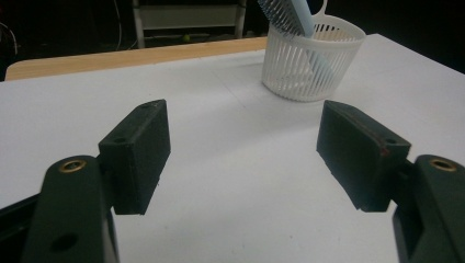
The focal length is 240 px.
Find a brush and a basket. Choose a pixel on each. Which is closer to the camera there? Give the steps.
Brush: pixel (291, 13), depth ≈ 26.5 cm
Basket: pixel (310, 63), depth ≈ 30.6 cm
Comparison: 26.5 < 30.6
Answer: brush
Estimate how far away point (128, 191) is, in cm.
7.7
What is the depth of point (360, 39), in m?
0.307
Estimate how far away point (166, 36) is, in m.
2.007
